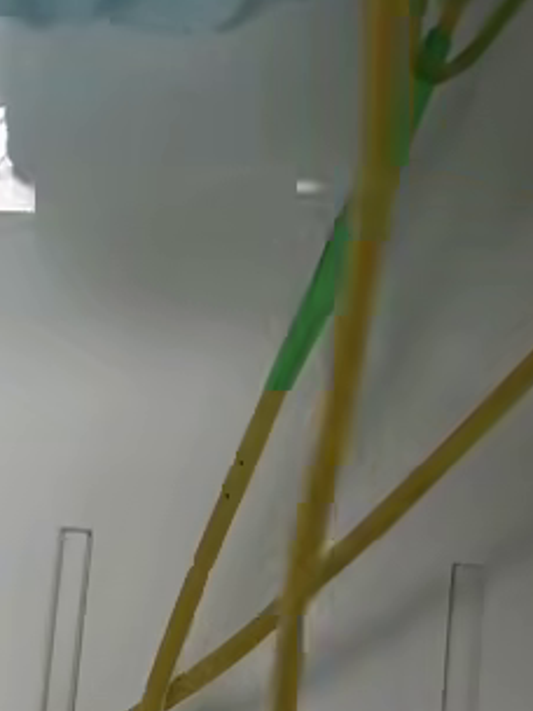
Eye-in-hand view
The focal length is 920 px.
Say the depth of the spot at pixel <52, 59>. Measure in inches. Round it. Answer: About 7 inches
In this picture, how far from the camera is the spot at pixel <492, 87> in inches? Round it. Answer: About 6 inches
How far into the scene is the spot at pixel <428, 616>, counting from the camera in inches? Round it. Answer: About 6 inches
